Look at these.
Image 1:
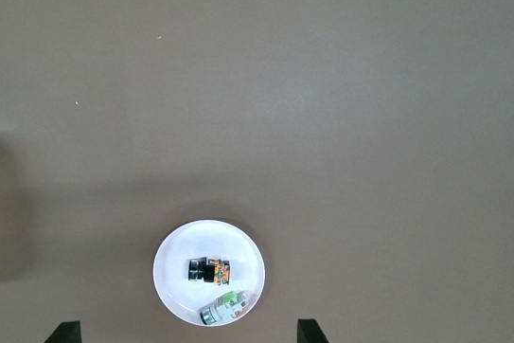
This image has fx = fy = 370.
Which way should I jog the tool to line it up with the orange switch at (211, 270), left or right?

With the gripper as reference, the orange switch at (211, 270) sits to the right.

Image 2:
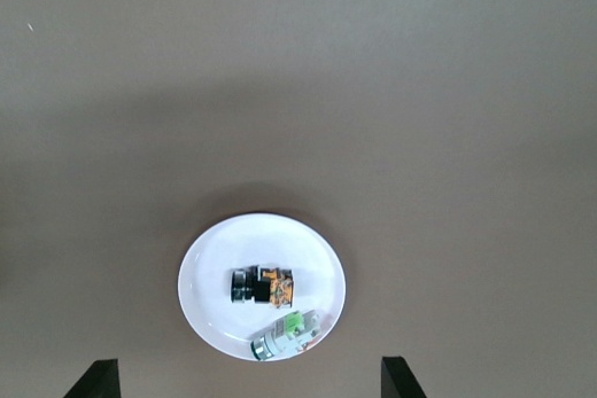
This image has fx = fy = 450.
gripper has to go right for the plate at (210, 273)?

No.

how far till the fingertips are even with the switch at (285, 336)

The forward offset of the switch at (285, 336) from the gripper's fingertips along the gripper's axis is 311 mm.

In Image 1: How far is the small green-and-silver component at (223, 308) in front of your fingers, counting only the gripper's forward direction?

For the fingertips to be even with the small green-and-silver component at (223, 308), the arm must advance 411 mm.

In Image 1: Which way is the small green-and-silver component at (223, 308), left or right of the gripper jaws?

The lateral correction needed for the small green-and-silver component at (223, 308) is to the right.

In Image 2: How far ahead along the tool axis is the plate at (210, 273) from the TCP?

Only counting the approach direction, the plate at (210, 273) is forward of the fingertip plane by 330 mm.

